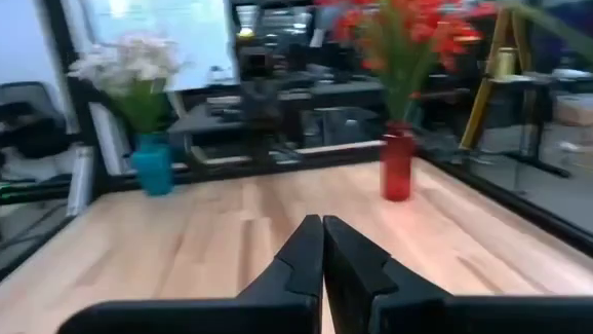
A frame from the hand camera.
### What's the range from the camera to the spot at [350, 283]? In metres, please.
0.071

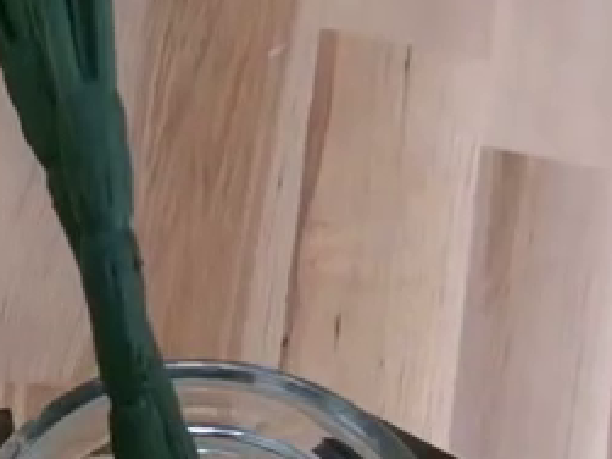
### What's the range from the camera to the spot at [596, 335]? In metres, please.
0.225

